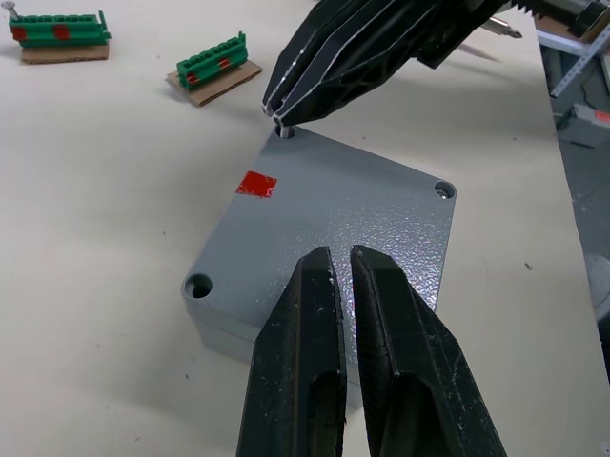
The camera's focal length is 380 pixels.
[request] What's the distance from my viewpoint to the lid at [362, 200]?
A: 58.4 centimetres
B: 21.1 centimetres
C: 35.1 centimetres
D: 12.7 centimetres
[reply] D
[request] What depth would a depth sensor at the camera report for the surface at [441, 244]?
A: 12.3 centimetres
B: 20.0 centimetres
[reply] A
[request] Which is the far one, the surface at [217, 268] or the surface at [166, 80]?
A: the surface at [166, 80]
B: the surface at [217, 268]
[reply] A
[request] the depth at the surface at [288, 89]?
A: 4.3 centimetres
B: 7.6 centimetres
C: 13.6 centimetres
[reply] C
[request] How far off is the surface at [72, 40] from whoever took this picture?
A: 15.1 centimetres
B: 21.2 centimetres
[reply] B
